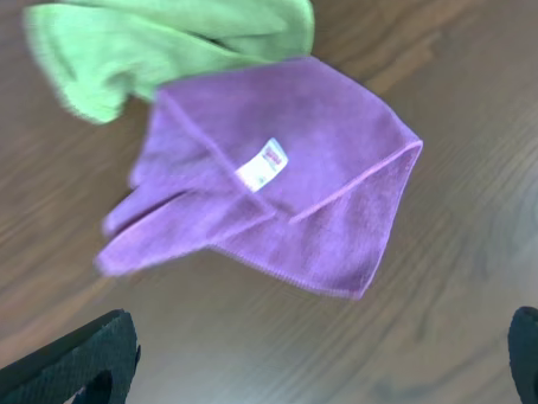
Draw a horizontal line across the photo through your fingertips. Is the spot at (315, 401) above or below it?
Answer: The spot at (315, 401) appears below the fingertips in the photo.
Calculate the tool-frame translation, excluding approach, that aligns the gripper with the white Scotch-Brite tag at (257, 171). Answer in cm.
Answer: To line the gripper up with the white Scotch-Brite tag at (257, 171) in its own frame, it should move 4.4 centimeters left and 2.8 centimeters down.
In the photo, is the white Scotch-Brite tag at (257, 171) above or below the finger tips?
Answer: The white Scotch-Brite tag at (257, 171) appears above the finger tips in the photo.
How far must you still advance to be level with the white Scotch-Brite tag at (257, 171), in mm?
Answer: The remaining forward travel before the fingers are even with the white Scotch-Brite tag at (257, 171) is 191 millimeters.
